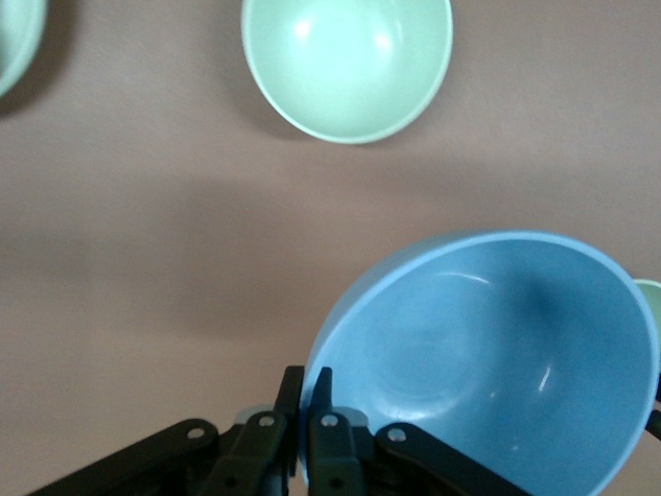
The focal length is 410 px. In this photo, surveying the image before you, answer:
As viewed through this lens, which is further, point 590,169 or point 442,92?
point 590,169

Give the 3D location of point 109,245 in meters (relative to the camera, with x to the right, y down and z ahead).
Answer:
(-0.184, -0.002, 0.336)

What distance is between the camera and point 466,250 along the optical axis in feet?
0.554

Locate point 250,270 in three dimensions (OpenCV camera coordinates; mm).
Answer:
(-70, 20, 355)

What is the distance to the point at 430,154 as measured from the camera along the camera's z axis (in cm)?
34.1

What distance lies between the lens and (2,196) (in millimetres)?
318

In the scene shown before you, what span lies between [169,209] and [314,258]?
0.128 metres

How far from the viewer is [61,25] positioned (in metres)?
0.288

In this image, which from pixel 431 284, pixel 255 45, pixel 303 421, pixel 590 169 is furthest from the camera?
pixel 590 169

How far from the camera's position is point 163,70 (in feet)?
0.996

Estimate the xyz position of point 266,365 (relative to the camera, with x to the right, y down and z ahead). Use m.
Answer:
(-0.061, 0.112, 0.384)

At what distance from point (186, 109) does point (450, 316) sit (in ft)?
0.824

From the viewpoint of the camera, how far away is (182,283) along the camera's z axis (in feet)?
1.155

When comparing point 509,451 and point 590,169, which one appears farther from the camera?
point 590,169

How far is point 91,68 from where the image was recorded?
298 mm

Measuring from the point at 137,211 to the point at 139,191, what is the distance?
1.7 centimetres

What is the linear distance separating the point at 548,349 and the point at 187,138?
285 millimetres

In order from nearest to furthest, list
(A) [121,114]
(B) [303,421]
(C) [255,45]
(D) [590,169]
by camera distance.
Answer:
(B) [303,421] → (C) [255,45] → (A) [121,114] → (D) [590,169]

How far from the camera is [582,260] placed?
0.148 meters

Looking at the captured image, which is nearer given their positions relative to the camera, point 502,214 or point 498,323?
point 498,323

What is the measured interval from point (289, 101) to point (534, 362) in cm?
22.1

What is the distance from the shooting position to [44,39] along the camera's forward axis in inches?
11.42

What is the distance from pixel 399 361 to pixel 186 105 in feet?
0.818
